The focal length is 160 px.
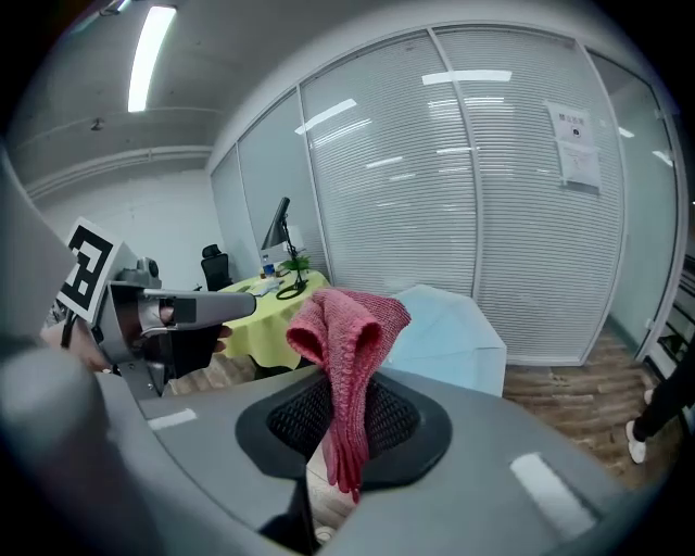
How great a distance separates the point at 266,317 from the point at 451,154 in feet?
4.380

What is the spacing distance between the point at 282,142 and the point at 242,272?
7.012 ft

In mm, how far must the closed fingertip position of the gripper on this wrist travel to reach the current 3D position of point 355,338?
42

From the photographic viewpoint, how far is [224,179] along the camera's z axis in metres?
2.015

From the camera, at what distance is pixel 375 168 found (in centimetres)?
99.5

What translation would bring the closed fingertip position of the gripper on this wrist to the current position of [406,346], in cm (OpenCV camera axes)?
(25.8, 23.4, 53.9)

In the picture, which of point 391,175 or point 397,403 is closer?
point 397,403

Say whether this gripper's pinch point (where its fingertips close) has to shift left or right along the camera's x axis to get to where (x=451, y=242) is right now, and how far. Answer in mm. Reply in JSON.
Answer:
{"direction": "right", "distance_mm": 660}

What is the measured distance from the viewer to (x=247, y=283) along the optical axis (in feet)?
4.223

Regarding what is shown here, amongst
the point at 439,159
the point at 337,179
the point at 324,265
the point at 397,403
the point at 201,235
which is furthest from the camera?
the point at 201,235

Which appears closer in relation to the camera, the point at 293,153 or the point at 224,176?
the point at 293,153

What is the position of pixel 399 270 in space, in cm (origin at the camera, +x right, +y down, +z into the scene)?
(37.9, -6.1, 117.1)

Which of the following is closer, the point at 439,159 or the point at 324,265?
the point at 439,159

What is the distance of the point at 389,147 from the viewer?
0.892 m

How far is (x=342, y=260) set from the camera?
4.583 ft

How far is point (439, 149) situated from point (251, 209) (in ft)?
6.830

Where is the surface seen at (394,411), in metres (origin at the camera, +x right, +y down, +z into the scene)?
(0.021, 0.059, 0.061)

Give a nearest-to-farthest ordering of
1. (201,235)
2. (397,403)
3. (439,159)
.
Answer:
(397,403) < (439,159) < (201,235)

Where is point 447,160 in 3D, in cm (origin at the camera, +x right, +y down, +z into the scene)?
(59.5, -70.6, 75.7)

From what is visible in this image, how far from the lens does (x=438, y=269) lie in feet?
3.346

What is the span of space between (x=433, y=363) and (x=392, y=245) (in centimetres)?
81.2

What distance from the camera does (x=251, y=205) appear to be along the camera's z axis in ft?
5.974

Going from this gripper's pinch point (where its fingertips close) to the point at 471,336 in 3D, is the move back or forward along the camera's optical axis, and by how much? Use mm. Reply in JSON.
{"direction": "forward", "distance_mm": 484}

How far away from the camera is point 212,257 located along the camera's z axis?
7.763ft

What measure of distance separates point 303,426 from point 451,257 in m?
1.146

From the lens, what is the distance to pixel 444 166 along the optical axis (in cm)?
78.2

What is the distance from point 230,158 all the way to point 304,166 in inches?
63.85
